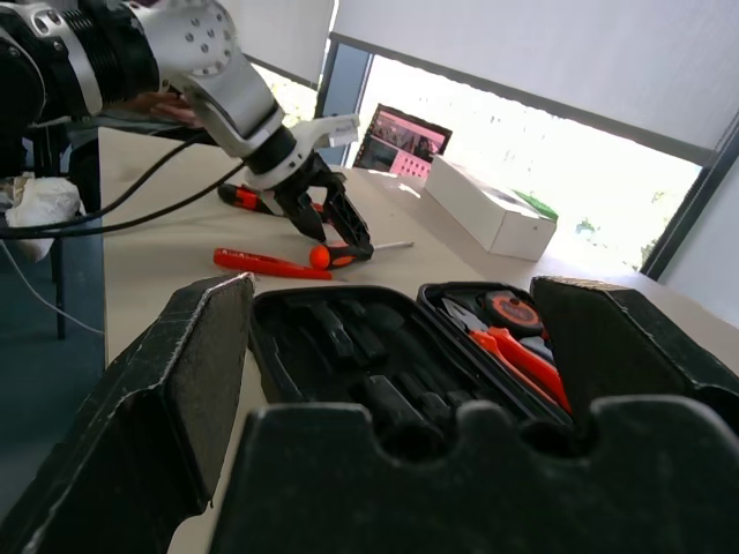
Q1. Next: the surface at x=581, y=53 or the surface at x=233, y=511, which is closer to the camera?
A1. The surface at x=233, y=511, it seems.

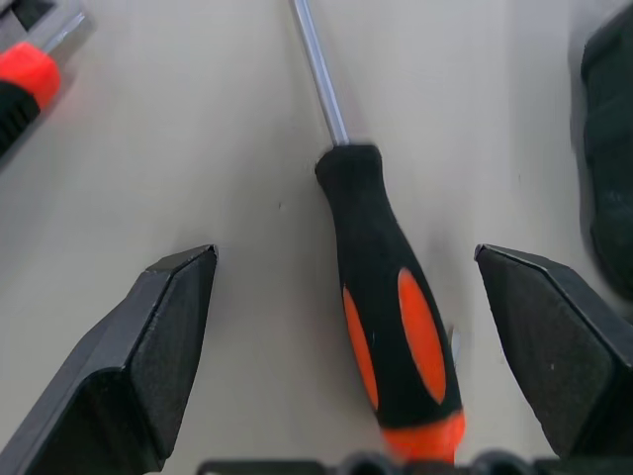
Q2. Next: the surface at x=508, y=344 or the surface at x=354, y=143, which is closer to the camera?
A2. The surface at x=508, y=344, it seems.

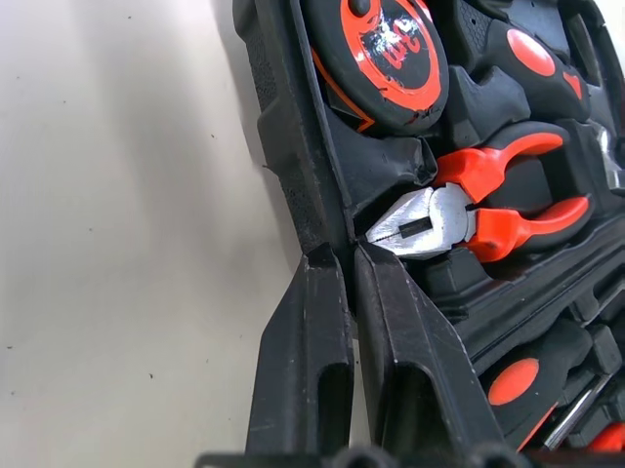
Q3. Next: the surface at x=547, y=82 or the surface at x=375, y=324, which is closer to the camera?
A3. The surface at x=375, y=324, it seems.

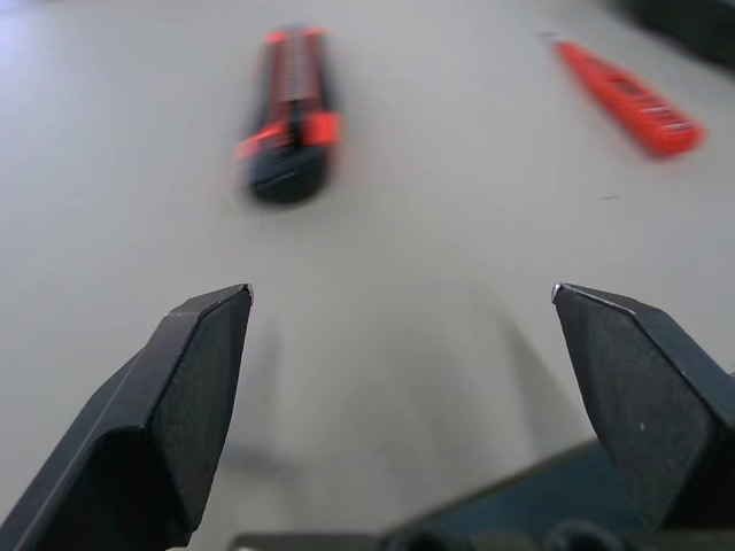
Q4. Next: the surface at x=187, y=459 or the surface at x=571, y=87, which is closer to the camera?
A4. The surface at x=187, y=459, it seems.

